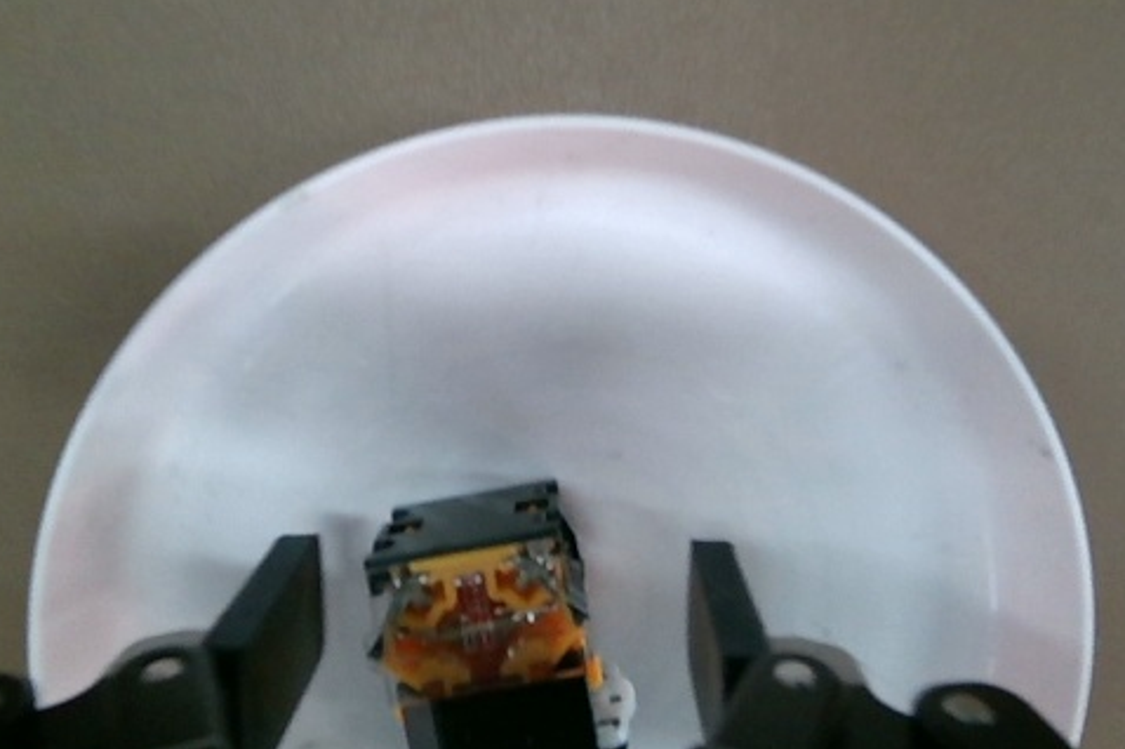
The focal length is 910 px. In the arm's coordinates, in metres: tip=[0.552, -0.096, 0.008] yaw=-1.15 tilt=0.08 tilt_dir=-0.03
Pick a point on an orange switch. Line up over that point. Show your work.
Orange switch: at (493, 630)
Spot straight below the gripper: (510, 585)
Gap right in the picture ≈ -0.003 m
Gap up in the picture ≈ -0.001 m
Picture right, in the arm's axes = (cos(yaw), sin(yaw)) = (cos(-1.15), sin(-1.15)) = (0.408, -0.913)
Picture up, in the arm's axes = (-sin(yaw), cos(yaw)) = (0.913, 0.408)
Move = gap right * picture right + gap up * picture up = -0.003 * (0.408, -0.913) + (-0.001) * (0.913, 0.408) = (-0.002, 0.002) m
Target = tip + move = (0.552, -0.096) + (-0.002, 0.002) = (0.550, -0.094) m
Length of the move = sqrt((-0.002)^2 + 0.002^2) = 0.003 m
Lined up already (within 0.02 m)? 0.003 < 0.02, so yes
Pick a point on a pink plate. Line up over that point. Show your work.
Pink plate: at (799, 323)
Spot straight below the gripper: (510, 585)
Gap right in the picture ≈ 0.053 m
Gap up in the picture ≈ 0.047 m
Picture right, in the arm's axes = (cos(yaw), sin(yaw)) = (cos(-1.15), sin(-1.15)) = (0.408, -0.913)
Picture up, in the arm's axes = (-sin(yaw), cos(yaw)) = (0.913, 0.408)
Move = gap right * picture right + gap up * picture up = 0.053 * (0.408, -0.913) + 0.047 * (0.913, 0.408) = (0.065, -0.029) m
Target = tip + move = (0.552, -0.096) + (0.065, -0.029) = (0.617, -0.125) m
Length of the move = sqrt(0.065^2 + (-0.029)^2) = 0.071 m
Lined up already (within 0.02 m)? 0.071 >= 0.02, so no
